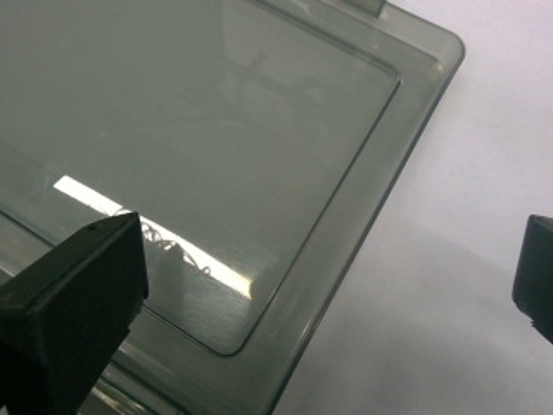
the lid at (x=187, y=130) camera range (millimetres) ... 136
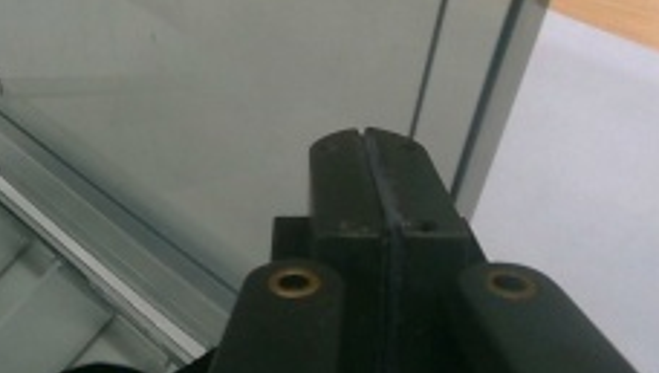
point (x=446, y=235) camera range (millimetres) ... 79
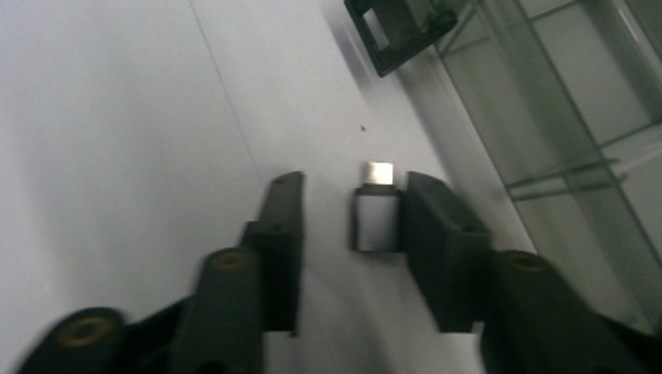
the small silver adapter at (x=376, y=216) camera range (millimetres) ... 95
